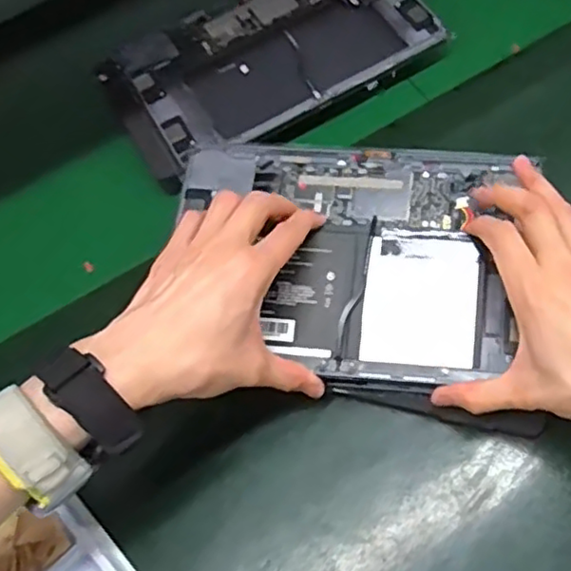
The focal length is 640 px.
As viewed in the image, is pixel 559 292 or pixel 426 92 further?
pixel 426 92

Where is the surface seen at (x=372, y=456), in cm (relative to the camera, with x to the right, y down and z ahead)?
(5.9, 11.5, 42.5)

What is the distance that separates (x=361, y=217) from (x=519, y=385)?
0.163 meters

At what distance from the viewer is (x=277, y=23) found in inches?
23.36

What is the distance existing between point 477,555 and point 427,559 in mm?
32

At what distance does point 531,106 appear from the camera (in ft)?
1.643

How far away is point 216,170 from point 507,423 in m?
0.277

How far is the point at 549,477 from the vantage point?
0.390m

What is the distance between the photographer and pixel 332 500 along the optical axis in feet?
1.384

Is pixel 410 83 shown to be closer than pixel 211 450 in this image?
No

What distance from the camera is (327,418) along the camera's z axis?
1.443 feet

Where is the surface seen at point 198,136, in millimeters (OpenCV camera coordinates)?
(-70, -122, 545)

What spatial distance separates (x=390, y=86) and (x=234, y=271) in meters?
0.284

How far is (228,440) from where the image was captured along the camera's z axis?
44.1 cm

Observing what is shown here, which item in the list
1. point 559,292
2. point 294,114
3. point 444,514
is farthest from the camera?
point 294,114

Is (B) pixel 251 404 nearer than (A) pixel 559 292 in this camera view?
No

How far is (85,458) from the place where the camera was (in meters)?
0.334

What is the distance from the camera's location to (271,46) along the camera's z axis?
22.96 inches

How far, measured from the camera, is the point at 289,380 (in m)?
0.395

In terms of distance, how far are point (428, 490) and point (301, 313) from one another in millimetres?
144

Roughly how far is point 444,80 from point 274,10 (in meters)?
0.171

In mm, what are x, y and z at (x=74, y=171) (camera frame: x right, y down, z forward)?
(-183, -101, 601)

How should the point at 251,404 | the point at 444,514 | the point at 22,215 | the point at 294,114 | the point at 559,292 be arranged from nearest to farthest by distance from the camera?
the point at 559,292 → the point at 444,514 → the point at 251,404 → the point at 294,114 → the point at 22,215
